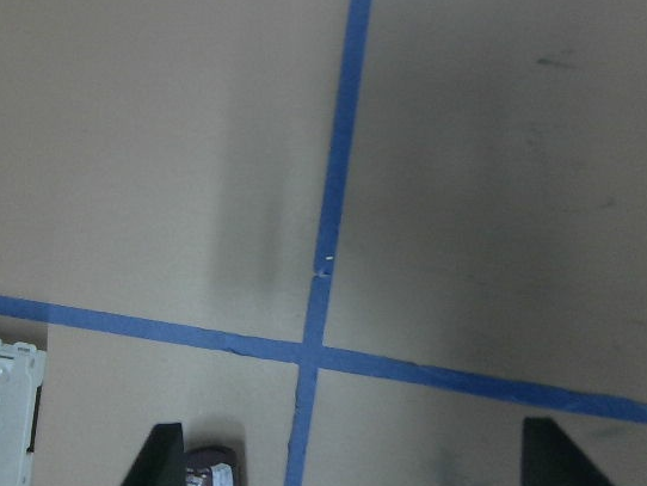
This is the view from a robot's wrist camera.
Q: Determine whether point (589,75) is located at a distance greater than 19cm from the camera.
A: yes
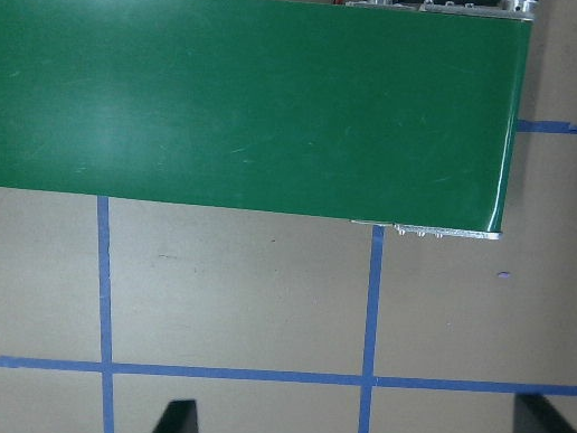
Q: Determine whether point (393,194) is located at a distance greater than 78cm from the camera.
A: no
